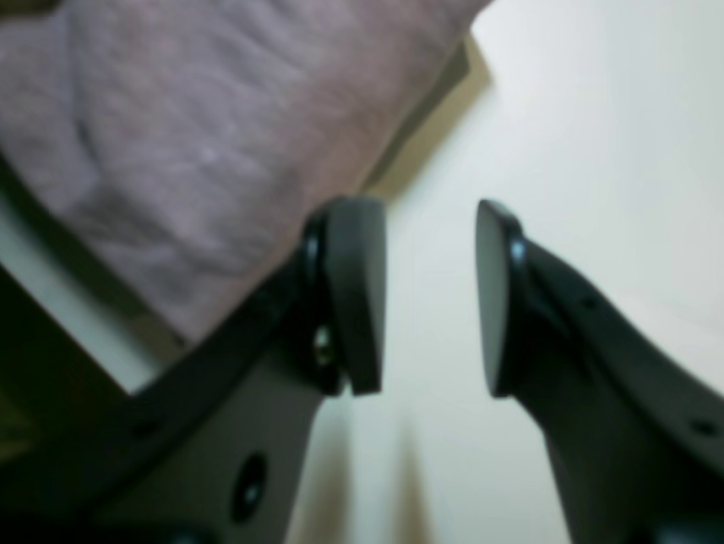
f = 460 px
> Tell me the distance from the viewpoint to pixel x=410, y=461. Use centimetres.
~19.8 cm
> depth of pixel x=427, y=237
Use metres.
~0.205 m
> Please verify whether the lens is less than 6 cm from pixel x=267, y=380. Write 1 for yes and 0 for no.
0
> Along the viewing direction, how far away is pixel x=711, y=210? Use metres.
~0.210 m
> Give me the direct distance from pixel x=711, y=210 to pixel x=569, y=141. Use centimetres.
~8.2 cm
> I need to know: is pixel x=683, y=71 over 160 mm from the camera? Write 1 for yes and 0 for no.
1
